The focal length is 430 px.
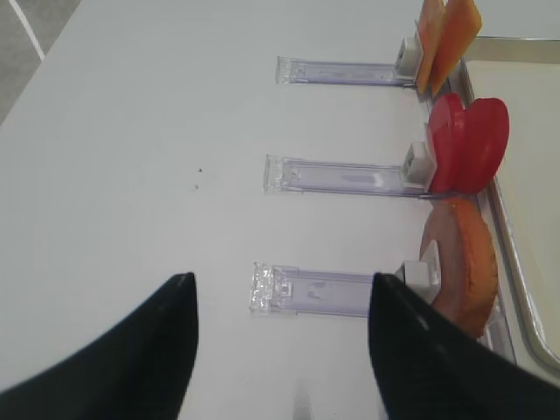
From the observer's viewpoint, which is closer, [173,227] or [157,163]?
[173,227]

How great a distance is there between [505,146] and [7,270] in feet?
1.30

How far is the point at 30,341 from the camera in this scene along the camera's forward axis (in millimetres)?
312

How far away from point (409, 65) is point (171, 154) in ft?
0.87

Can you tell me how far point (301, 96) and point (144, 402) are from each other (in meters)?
0.41

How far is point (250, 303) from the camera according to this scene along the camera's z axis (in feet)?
1.08

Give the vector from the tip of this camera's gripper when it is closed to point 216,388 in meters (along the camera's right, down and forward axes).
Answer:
(-0.045, 0.107, 0.172)

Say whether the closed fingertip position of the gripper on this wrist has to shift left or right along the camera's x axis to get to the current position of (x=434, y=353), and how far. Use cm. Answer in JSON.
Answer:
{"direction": "right", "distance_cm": 2.7}

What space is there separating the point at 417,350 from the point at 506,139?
0.28m

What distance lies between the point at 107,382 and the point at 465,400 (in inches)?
2.13

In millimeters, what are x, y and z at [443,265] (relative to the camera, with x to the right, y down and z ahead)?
(103, 48, 275)

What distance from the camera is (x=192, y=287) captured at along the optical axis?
0.370ft

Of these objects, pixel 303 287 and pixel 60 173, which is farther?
pixel 60 173

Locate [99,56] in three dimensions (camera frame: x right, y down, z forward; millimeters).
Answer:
(-213, -157, 505)

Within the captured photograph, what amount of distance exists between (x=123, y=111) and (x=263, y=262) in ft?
0.75

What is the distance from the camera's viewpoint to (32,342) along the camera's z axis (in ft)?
1.02

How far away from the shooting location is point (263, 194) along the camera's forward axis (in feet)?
1.27

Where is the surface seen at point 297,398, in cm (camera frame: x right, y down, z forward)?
(1.1, 13.9, 29.0)

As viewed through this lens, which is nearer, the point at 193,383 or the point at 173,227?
the point at 193,383

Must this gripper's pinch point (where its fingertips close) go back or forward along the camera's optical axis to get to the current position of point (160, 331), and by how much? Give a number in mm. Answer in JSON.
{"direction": "back", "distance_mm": 33}

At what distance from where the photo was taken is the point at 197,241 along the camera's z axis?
0.36 m

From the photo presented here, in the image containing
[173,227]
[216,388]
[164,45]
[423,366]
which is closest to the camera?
[423,366]

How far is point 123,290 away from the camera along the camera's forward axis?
1.096 feet

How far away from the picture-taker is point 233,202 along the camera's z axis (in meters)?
0.38

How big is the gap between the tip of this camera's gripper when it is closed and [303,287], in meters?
0.22

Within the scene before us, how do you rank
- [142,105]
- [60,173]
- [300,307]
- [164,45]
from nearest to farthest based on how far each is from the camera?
[300,307]
[60,173]
[142,105]
[164,45]

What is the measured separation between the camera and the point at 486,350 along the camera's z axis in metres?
0.08
